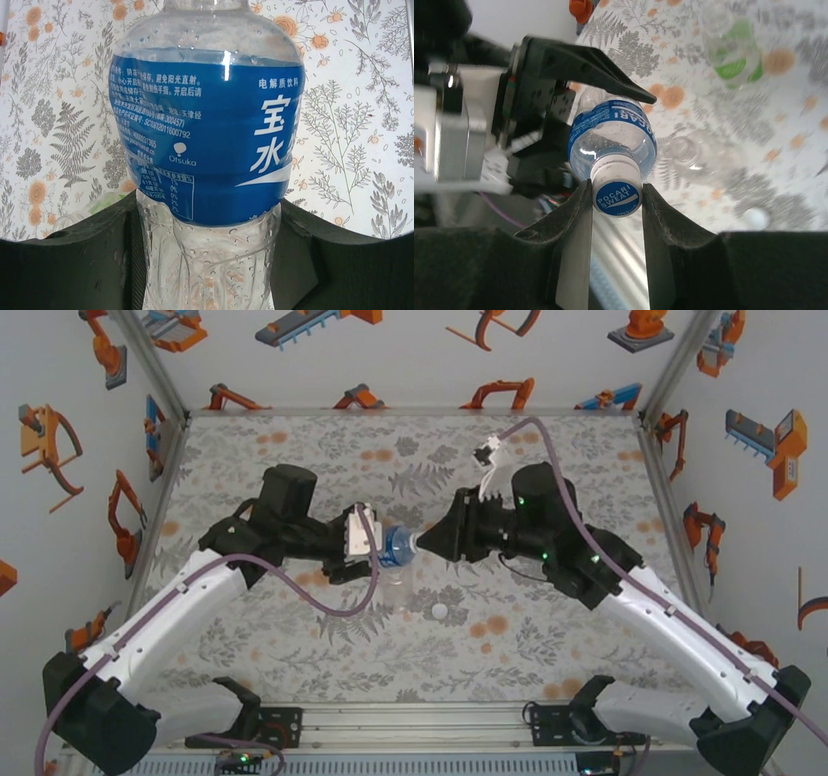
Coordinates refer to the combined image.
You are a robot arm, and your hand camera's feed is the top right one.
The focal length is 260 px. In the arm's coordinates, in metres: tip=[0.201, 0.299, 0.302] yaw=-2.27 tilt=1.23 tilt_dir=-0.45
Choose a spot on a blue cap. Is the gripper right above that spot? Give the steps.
Blue cap: at (617, 195)
Going straight down, the gripper lands at: (619, 186)
Offset right in the picture ≈ 0.002 m
Offset up in the picture ≈ -0.006 m
Picture right, in the arm's axes = (cos(yaw), sin(yaw)) = (cos(-2.27), sin(-2.27)) = (-0.644, -0.765)
Picture up, in the arm's axes = (-sin(yaw), cos(yaw)) = (0.765, -0.644)
Move = offset right × picture right + offset up × picture up = 0.002 × (-0.644, -0.765) + (-0.006) × (0.765, -0.644) = (-0.006, 0.002) m
Target = tip + move = (0.201, 0.299) + (-0.006, 0.002) = (0.195, 0.301) m
Distance to move = √((-0.006)² + 0.002²) = 0.006 m
Lined up (within 0.02 m)? 0.006 < 0.02, so yes
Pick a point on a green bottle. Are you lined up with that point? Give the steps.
Green bottle: at (734, 48)
Going straight down, the gripper lands at: (619, 186)
Offset right in the picture ≈ 0.049 m
Offset up in the picture ≈ 0.185 m
Picture right, in the arm's axes = (cos(yaw), sin(yaw)) = (cos(-2.27), sin(-2.27)) = (-0.644, -0.765)
Picture up, in the arm's axes = (-sin(yaw), cos(yaw)) = (0.765, -0.644)
Move = offset right × picture right + offset up × picture up = 0.049 × (-0.644, -0.765) + 0.185 × (0.765, -0.644) = (0.110, -0.157) m
Target = tip + move = (0.201, 0.299) + (0.110, -0.157) = (0.311, 0.142) m
Distance to move = √(0.110² + (-0.157)²) = 0.192 m
Lined up (within 0.02 m)? 0.192 ≥ 0.02, so no
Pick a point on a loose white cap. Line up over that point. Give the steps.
Loose white cap: at (755, 218)
Going straight down, the gripper lands at: (619, 186)
Offset right in the picture ≈ 0.030 m
Offset up in the picture ≈ -0.012 m
Picture right, in the arm's axes = (cos(yaw), sin(yaw)) = (cos(-2.27), sin(-2.27)) = (-0.644, -0.765)
Picture up, in the arm's axes = (-sin(yaw), cos(yaw)) = (0.765, -0.644)
Move = offset right × picture right + offset up × picture up = 0.030 × (-0.644, -0.765) + (-0.012) × (0.765, -0.644) = (-0.029, -0.015) m
Target = tip + move = (0.201, 0.299) + (-0.029, -0.015) = (0.172, 0.284) m
Distance to move = √((-0.029)² + (-0.015)²) = 0.033 m
Lined up to begin with (within 0.02 m)? 0.033 ≥ 0.02, so no
